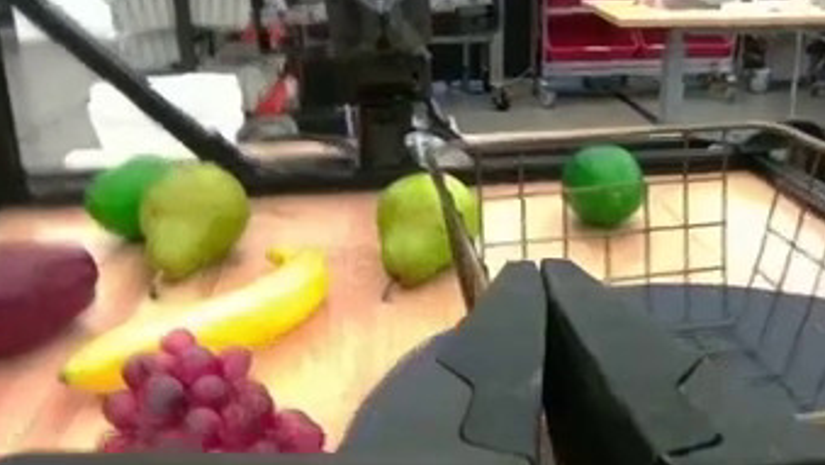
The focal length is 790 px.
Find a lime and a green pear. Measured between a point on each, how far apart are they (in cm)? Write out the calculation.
Lime: pixel (604, 176), depth ~ 63.2 cm
Green pear: pixel (198, 200), depth ~ 58.0 cm
Difference in the image plane ~ 31.0 cm
Depth difference = 63.2 - 58.0 = 5.2 cm
Total distance = sqrt(difference in the image plane**2 + depth difference**2) = sqrt(31.0**2 + 5.2**2) = 31.4 cm
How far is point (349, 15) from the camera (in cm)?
55.8
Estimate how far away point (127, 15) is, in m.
2.649
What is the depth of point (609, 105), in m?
4.434
